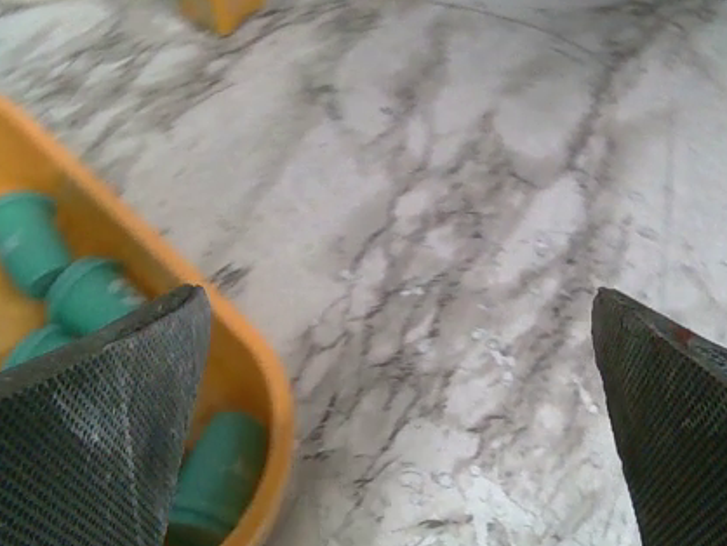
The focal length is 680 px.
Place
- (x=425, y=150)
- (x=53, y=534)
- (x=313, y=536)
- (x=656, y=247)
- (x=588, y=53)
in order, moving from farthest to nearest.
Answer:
(x=588, y=53)
(x=425, y=150)
(x=656, y=247)
(x=313, y=536)
(x=53, y=534)

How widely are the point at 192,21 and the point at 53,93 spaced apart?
0.089 meters

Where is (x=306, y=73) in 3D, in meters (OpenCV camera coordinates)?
(-0.031, -0.112, 0.376)

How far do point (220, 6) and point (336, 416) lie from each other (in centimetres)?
23.8

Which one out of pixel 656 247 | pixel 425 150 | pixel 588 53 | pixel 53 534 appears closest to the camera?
pixel 53 534

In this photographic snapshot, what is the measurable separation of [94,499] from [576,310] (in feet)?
0.759

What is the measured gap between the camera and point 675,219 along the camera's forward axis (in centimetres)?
31.5

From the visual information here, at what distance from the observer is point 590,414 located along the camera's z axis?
0.271 m

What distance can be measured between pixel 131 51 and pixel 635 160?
288 mm

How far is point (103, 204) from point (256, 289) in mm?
80

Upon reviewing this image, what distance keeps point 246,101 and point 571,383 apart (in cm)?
22.2

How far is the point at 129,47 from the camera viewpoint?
395 mm

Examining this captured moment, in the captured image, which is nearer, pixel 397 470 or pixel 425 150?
pixel 397 470

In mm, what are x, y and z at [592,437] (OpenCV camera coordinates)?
(90, 64, 267)

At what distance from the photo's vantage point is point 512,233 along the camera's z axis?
316 mm

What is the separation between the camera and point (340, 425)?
0.905 feet

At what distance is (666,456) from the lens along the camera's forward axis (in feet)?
0.348

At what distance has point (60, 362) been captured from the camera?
10.4cm

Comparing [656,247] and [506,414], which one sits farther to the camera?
[656,247]

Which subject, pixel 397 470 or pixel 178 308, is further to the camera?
pixel 397 470

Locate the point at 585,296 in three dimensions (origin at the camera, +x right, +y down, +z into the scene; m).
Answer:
(0.098, 0.010, 0.297)

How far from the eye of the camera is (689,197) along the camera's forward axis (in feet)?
1.053

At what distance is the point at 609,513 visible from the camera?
25.2cm
